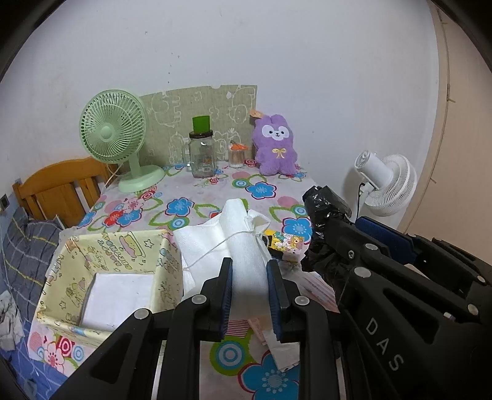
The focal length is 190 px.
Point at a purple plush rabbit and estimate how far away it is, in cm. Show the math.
Location: (276, 147)
Edge pixels: (253, 145), (293, 144)
Apparent size = √((293 − 253)² + (145 − 144)²) = 40 px
True size ≈ 12.8 cm
Distance = focal length × true size / apparent size = 190 × 12.8 / 40 = 60.8 cm
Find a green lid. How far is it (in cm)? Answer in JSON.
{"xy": [201, 124], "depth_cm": 48.3}
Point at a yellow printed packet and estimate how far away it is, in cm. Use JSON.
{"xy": [286, 241], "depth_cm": 32.3}
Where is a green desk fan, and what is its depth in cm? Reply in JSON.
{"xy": [114, 132], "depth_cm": 35.5}
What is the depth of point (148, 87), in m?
0.48
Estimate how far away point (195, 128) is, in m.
0.49
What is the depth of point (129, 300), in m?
0.23
